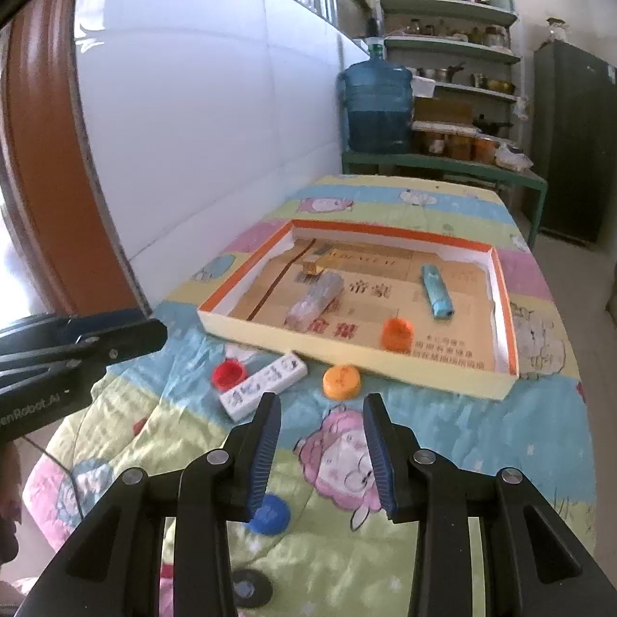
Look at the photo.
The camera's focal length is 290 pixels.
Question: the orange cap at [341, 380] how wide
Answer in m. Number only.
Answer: 0.03

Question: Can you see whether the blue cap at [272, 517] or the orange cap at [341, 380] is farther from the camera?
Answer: orange cap

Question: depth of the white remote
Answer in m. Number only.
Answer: 0.24

